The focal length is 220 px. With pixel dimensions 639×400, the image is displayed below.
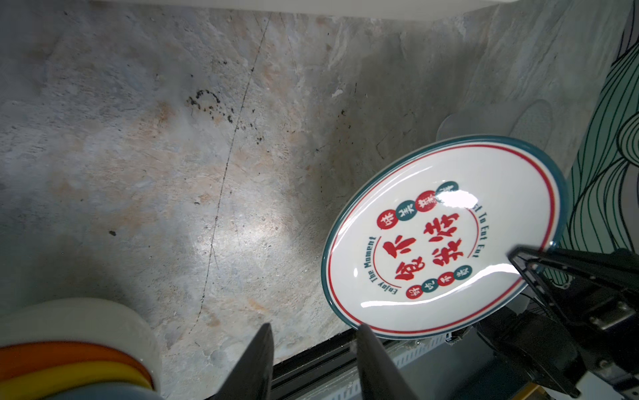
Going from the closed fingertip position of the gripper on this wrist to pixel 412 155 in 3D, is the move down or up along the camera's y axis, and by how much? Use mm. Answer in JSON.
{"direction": "up", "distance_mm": 82}

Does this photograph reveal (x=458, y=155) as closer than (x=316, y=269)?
Yes

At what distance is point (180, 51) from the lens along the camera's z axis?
14.7 cm

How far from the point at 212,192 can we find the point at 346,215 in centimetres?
11.0

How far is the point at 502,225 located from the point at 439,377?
1.629 feet

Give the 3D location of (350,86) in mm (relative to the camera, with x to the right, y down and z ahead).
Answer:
(33, -101, 202)

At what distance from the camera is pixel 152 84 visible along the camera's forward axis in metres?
0.15

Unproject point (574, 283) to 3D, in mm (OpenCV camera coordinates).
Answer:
(228, 63, 196)

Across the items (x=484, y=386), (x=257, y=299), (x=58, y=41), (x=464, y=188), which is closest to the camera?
(x=58, y=41)

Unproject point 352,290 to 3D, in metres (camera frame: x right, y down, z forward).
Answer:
(0.035, 0.071, 0.202)

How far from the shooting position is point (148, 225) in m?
0.17

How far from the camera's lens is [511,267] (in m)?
0.21

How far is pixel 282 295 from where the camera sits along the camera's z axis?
249 mm

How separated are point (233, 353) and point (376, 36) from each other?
32.9 centimetres

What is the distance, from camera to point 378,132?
0.23m

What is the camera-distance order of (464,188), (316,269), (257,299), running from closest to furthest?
(464,188)
(257,299)
(316,269)

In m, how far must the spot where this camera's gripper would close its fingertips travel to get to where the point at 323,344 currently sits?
0.25

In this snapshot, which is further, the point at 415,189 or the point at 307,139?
the point at 307,139

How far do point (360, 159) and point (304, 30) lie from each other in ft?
0.38

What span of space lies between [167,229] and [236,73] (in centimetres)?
12.5

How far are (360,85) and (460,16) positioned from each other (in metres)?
0.13

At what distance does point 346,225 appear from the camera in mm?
166

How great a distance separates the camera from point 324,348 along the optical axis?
0.31m

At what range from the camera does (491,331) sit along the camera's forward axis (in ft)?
1.22

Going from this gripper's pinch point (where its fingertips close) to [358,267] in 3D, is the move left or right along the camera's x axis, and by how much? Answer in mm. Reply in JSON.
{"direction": "right", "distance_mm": 39}

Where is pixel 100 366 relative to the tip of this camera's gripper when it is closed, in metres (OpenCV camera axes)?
(-0.113, 0.028, 0.024)

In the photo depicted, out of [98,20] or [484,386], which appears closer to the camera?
[98,20]
